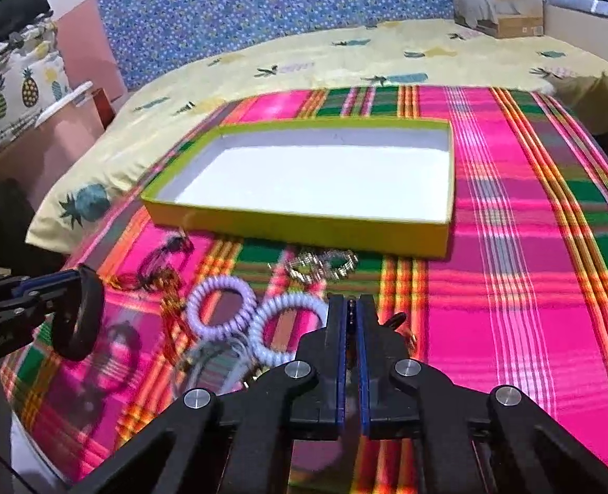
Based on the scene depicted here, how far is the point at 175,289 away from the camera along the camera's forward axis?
0.234 m

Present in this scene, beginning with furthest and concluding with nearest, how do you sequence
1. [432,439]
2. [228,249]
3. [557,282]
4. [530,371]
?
[228,249] > [557,282] > [530,371] > [432,439]

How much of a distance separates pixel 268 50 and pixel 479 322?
1.354 metres

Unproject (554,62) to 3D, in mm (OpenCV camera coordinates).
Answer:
(805, -604, 685)

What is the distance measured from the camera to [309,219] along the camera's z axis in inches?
8.43

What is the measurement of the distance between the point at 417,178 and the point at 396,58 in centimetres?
77.6

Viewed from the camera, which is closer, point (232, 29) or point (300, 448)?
point (300, 448)

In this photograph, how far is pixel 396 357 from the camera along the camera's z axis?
80 mm

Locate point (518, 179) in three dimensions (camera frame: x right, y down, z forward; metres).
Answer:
(0.190, -0.058, 0.237)

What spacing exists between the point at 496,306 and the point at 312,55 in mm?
1113

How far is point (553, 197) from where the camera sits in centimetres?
21.2

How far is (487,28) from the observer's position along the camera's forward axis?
1002 millimetres

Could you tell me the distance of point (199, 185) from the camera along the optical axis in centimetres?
34.1

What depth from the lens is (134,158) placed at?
0.640 meters

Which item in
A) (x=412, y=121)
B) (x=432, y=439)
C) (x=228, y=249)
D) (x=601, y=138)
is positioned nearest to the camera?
(x=432, y=439)

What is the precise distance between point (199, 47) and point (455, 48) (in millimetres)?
1128

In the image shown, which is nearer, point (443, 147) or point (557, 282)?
point (557, 282)

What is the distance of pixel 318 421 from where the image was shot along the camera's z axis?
6.4 centimetres

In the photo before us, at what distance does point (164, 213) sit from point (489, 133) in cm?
35.1

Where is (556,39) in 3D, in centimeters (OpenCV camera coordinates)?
(109.3, -91.9, 86.5)

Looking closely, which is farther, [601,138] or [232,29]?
[232,29]

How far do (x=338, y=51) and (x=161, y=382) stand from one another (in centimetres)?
115.9

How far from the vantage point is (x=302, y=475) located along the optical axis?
128 mm
